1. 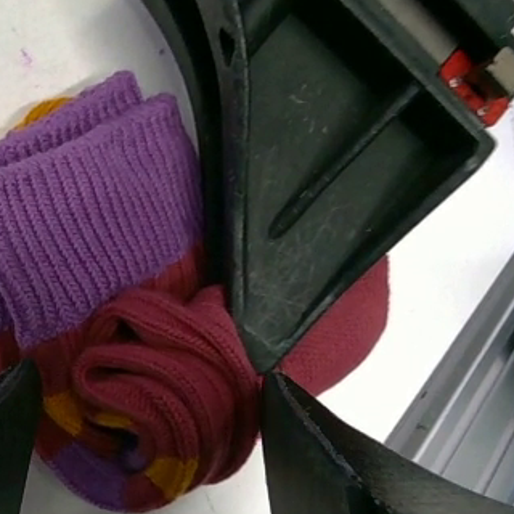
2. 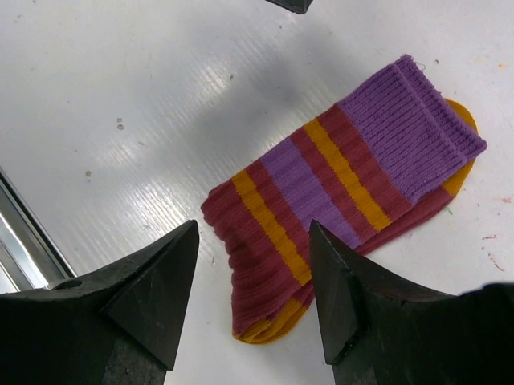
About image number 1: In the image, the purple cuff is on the left.
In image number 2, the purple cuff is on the right.
